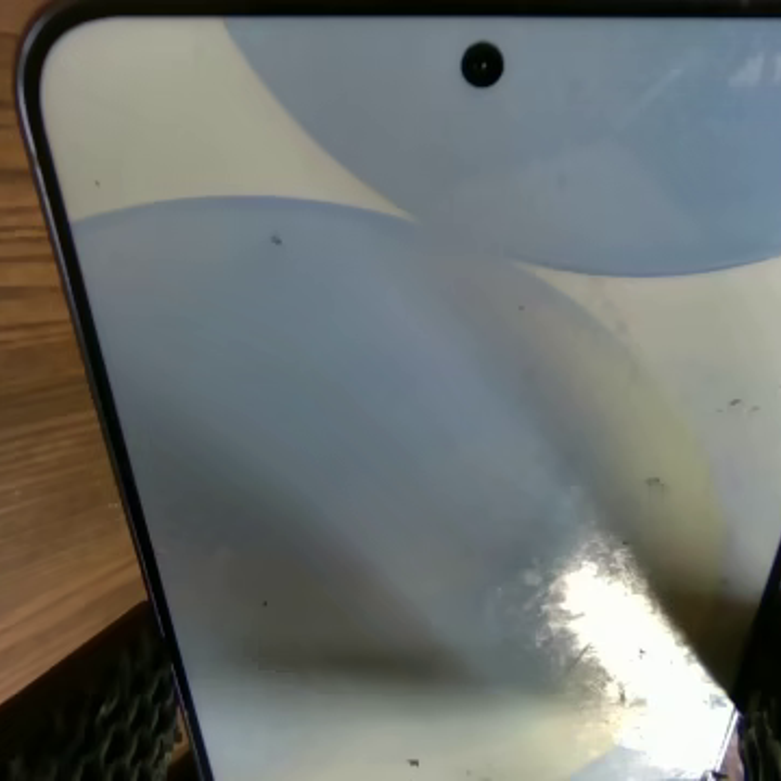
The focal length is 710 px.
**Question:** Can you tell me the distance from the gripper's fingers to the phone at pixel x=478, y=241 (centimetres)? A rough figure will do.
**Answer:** 6 centimeters

